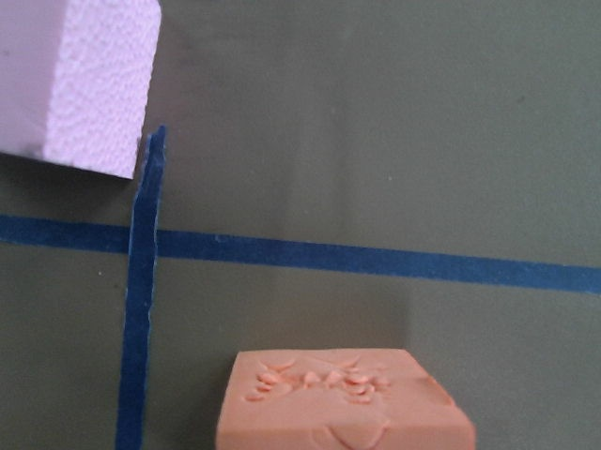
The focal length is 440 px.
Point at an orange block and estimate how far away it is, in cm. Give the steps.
Position in the image: (343, 397)
Endpoints: (223, 399), (453, 399)
Span in pixels = 453 − 223 = 230 px
Physical span ≈ 6.2 cm
Distance = focal length × physical span / span in pixels = 440 × 6.2 / 230 = 11.9 cm
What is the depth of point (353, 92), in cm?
16.1
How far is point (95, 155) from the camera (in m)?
0.12
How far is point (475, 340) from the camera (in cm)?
16.7
